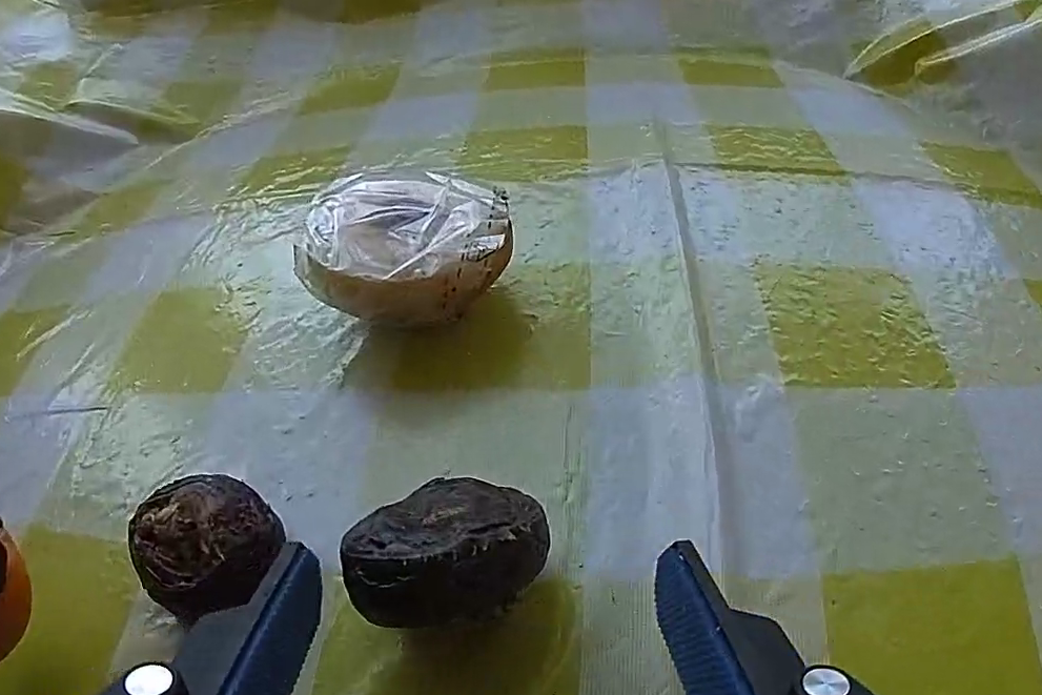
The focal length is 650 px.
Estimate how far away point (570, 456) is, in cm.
16.0
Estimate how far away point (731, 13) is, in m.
0.346
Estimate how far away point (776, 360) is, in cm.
17.1
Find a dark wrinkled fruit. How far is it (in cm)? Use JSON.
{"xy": [446, 552], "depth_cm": 11.2}
